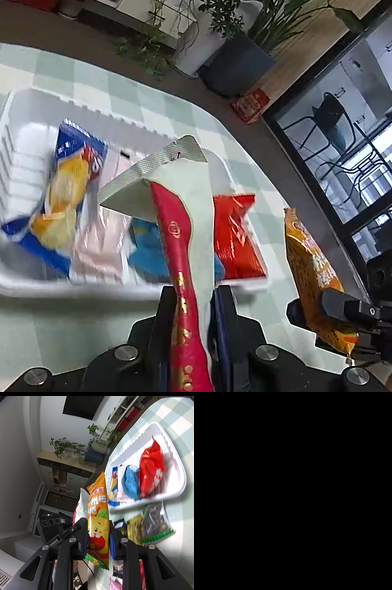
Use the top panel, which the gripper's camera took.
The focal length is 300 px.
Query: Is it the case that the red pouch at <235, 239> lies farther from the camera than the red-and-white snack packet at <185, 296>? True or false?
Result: true
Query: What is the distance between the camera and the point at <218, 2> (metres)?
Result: 2.000 m
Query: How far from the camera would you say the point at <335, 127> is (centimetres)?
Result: 293.5 cm
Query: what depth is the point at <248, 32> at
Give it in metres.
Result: 2.347 m
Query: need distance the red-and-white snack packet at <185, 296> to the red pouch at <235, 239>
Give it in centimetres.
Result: 20.3 cm
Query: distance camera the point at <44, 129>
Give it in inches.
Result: 12.0 in
